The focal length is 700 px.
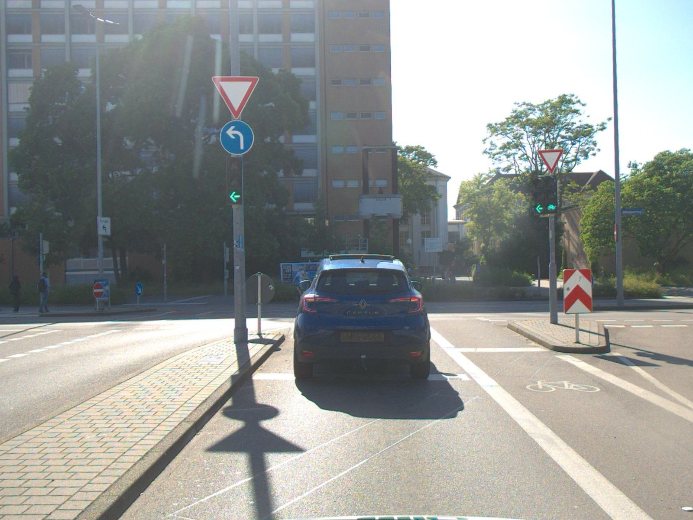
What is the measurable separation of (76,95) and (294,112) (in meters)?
15.6

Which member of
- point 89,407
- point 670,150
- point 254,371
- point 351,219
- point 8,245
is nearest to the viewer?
point 89,407

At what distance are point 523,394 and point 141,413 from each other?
417cm

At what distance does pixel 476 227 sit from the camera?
77874mm

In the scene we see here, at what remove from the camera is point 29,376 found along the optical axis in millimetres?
9928

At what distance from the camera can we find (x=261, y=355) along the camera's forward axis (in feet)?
35.3

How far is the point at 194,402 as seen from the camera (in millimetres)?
7053

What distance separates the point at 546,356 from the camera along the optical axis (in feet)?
36.6

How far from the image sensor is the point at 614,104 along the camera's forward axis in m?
24.0

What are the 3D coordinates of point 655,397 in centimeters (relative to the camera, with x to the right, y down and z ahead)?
(352, 150, 786)

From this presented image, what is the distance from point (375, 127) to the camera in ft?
257

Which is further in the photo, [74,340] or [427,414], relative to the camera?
[74,340]

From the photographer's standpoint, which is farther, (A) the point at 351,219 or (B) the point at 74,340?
(A) the point at 351,219

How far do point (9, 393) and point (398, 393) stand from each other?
4.69 metres

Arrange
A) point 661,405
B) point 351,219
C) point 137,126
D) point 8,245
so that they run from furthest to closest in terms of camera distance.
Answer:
point 351,219
point 8,245
point 137,126
point 661,405

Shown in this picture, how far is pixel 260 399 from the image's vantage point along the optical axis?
7.79m

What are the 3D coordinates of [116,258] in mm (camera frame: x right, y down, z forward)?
(-18082, -140, 55785)

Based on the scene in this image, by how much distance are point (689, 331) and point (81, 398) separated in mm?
11949

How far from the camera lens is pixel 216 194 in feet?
171

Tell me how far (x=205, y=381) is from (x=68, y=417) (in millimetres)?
1999

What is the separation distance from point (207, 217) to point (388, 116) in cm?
3316

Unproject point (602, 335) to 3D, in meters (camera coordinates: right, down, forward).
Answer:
(4.88, 1.37, 13.17)
